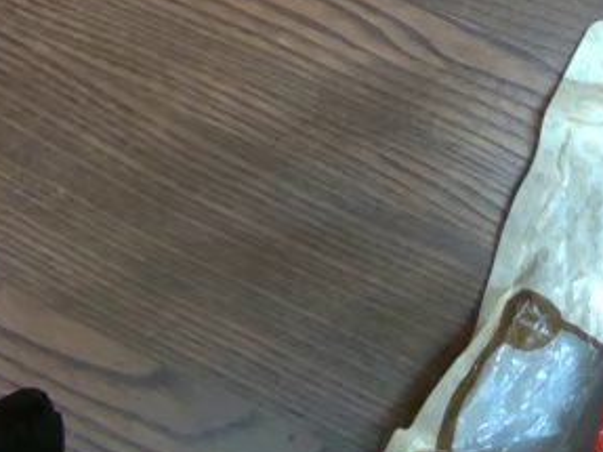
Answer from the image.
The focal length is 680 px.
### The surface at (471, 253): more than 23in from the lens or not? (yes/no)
no

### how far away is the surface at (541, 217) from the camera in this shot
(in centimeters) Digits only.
23.4

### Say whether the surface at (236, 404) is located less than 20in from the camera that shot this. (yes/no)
yes

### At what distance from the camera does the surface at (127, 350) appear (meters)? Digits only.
0.282

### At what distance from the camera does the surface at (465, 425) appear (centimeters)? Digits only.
23.6

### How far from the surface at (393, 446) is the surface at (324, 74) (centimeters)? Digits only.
13.9

